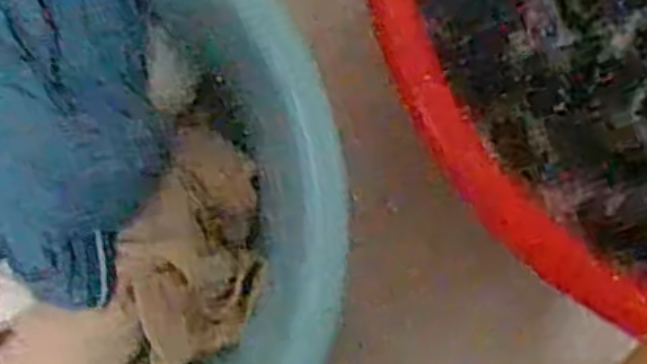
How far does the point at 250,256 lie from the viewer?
21.95 inches

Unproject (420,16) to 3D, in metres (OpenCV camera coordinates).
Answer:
(0.048, -0.084, 0.502)

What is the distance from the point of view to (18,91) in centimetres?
47.4

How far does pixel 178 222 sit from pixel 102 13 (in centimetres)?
11.9

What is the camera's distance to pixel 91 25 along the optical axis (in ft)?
1.650

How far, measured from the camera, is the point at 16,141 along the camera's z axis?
472 millimetres

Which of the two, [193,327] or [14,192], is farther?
[193,327]

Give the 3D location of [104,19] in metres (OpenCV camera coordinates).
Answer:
(-0.116, -0.086, 0.508)

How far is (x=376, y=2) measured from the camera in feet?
1.655

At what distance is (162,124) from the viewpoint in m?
0.530

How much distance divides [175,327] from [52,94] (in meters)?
0.147

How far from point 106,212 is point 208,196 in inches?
2.55

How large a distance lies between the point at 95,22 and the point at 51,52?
3.1 cm

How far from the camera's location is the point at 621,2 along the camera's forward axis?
20.40 inches

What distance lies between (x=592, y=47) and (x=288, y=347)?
23.8 cm

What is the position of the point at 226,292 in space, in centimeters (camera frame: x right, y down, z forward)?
(-5.6, 6.4, 54.9)

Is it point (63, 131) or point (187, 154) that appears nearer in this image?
point (63, 131)

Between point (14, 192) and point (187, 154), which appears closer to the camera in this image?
point (14, 192)

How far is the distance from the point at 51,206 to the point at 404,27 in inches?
7.93

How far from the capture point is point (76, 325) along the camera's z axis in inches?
20.23

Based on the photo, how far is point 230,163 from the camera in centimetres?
55.3
